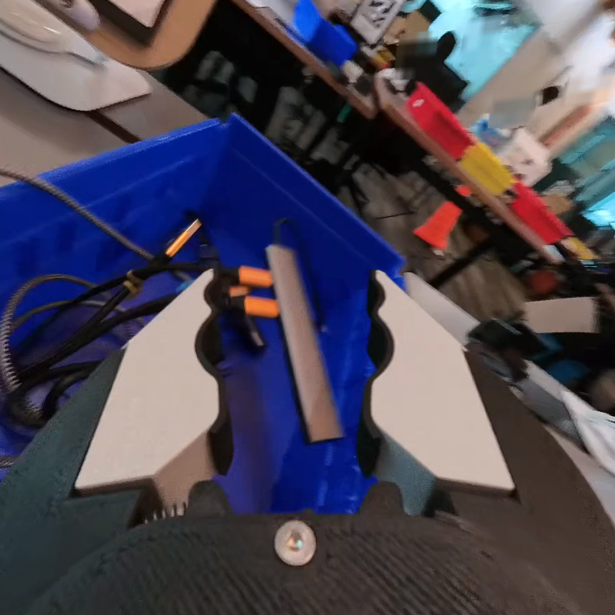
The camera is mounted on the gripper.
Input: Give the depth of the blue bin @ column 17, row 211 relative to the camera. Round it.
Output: Around 14 cm
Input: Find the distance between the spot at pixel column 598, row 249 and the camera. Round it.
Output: Around 463 cm
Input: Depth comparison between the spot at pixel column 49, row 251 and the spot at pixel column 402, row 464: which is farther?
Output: The spot at pixel column 49, row 251
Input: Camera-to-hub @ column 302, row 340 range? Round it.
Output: Around 19 cm
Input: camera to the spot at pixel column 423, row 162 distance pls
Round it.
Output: Around 161 cm
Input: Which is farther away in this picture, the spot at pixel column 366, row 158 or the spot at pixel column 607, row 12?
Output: The spot at pixel column 607, row 12
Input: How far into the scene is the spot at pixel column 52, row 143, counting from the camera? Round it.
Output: Around 29 cm
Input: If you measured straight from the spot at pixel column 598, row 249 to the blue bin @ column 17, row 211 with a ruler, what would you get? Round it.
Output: Around 597 cm
